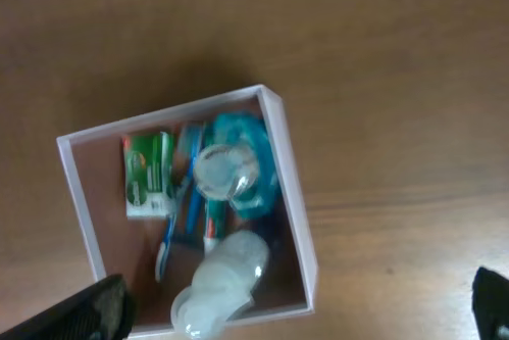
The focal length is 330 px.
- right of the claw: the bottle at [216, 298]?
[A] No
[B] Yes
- [A] No
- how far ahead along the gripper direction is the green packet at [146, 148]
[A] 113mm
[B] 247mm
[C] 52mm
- [B] 247mm
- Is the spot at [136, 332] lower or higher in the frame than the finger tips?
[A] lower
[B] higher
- [A] lower
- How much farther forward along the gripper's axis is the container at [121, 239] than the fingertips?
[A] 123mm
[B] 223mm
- [B] 223mm
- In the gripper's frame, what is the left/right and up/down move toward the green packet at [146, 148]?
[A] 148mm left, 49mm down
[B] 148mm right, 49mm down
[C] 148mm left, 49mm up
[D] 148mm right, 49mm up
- [A] 148mm left, 49mm down
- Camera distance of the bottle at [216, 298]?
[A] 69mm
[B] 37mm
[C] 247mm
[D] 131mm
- [C] 247mm
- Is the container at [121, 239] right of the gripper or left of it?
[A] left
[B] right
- [A] left
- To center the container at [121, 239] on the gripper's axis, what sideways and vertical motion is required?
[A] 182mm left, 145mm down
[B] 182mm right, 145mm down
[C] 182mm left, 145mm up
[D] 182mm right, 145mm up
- [A] 182mm left, 145mm down
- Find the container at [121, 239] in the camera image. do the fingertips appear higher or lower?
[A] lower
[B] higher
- [A] lower
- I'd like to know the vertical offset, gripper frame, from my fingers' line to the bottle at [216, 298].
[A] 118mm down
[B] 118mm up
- [A] 118mm down
